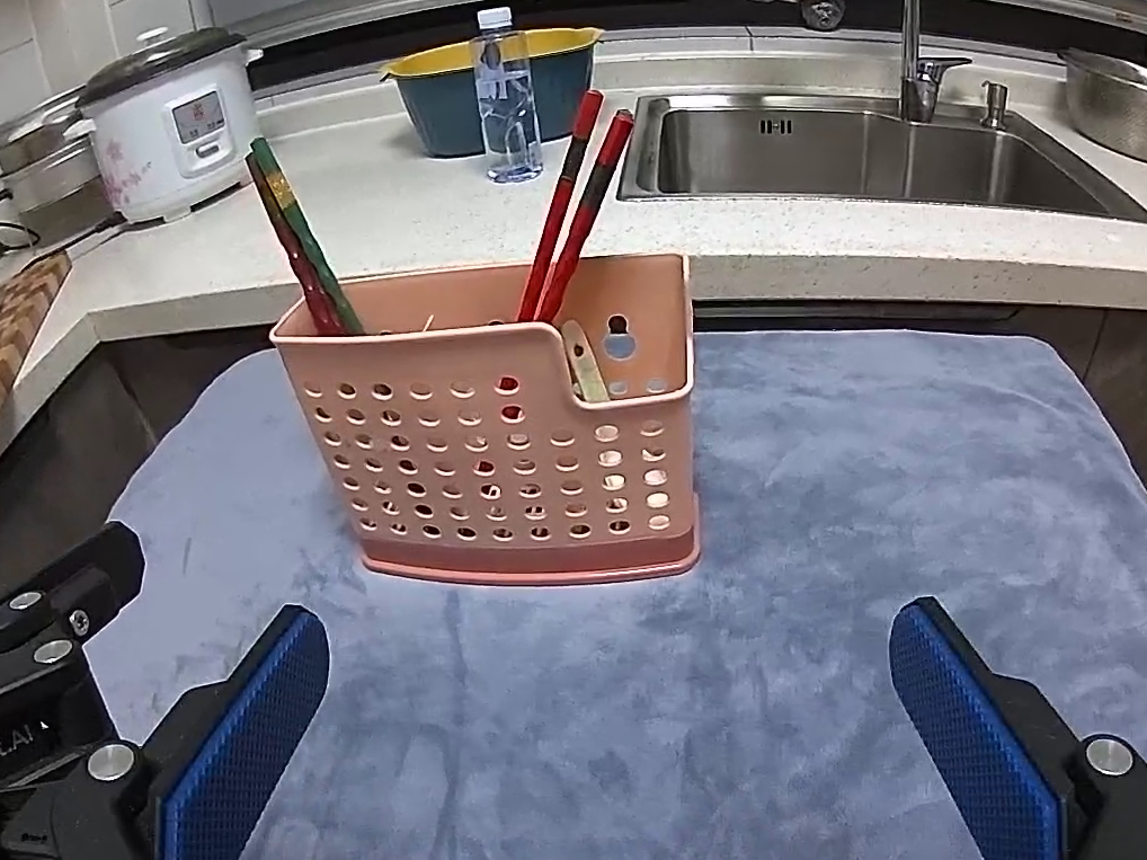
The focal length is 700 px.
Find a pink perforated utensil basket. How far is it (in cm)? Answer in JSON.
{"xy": [465, 451], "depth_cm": 30.0}
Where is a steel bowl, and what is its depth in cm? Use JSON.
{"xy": [1135, 111], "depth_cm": 66.4}
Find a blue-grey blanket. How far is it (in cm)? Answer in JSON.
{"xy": [640, 848], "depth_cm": 22.9}
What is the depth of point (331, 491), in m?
0.416
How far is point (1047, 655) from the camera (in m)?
0.263
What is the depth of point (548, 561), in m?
0.339
